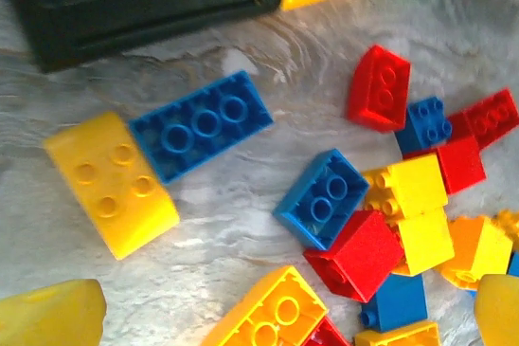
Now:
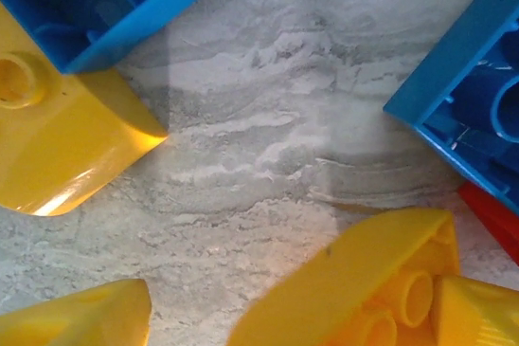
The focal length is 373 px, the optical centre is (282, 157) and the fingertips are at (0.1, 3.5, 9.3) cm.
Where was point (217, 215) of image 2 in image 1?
[194, 266]
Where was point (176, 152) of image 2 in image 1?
[179, 231]
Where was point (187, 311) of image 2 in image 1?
[169, 329]
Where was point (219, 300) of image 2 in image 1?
[189, 320]
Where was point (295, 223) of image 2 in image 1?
[232, 270]
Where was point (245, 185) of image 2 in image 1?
[209, 249]
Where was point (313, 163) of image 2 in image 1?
[241, 239]
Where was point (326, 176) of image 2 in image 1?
[247, 246]
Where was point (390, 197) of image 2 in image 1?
[274, 257]
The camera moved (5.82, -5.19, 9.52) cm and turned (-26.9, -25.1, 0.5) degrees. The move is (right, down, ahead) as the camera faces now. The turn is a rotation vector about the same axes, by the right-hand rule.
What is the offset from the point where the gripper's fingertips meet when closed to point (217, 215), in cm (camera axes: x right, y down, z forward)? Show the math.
In image 1: (194, 266)
Lens distortion: small
Without the rotation = (194, 266) rotated by (26.9, 25.1, -0.5) degrees = (363, 84)
Disparity in x = 363 − 217 = 146 px
Pixels from centre = 363 − 282 = 81 px
Depth = (focal length × move right − pixels from centre × move ahead) / disparity = (373 × 5.82 − 81 × 9.52) / 146 = (2170.86 − 771.12) / 146 = 1399.74 / 146 = 9.6 cm
Right of the camera = (x − centre x) × depth / focal length = (217 − 282) × 9.6 / 373 = -1.7 cm
Down from the camera = (y − centre y) × depth / focal length = (215 − 157) × 9.6 / 373 = 1.5 cm
Offset = (right, down, depth) − fingertips = (-1.7, 1.5, 9.6) − (0.1, 3.5, 9.3) = (-1.8, -2.0, 0.3) cm
If I closed now, would that point be between the fingertips? maybe
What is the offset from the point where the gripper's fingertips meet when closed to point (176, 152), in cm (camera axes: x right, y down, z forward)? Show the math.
In image 1: (179, 231)
Lens distortion: small
Without the rotation = (179, 231) rotated by (26.9, 25.1, -0.5) degrees = (348, 50)
Disparity in x = 348 − 176 = 172 px
Pixels from centre = 348 − 282 = 66 px
Depth = (focal length × move right − pixels from centre × move ahead) / disparity = (373 × 5.82 − 66 × 9.52) / 172 = (2170.86 − 628.32) / 172 = 1542.54 / 172 = 9.0 cm
Right of the camera = (x − centre x) × depth / focal length = (176 − 282) × 9.0 / 373 = -2.6 cm
Down from the camera = (y − centre y) × depth / focal length = (152 − 157) × 9.0 / 373 = -0.1 cm
Offset = (right, down, depth) − fingertips = (-2.6, -0.1, 9.0) − (0.1, 3.5, 9.3) = (-2.7, -3.6, -0.3) cm
If I closed now, would that point be between the fingertips? no
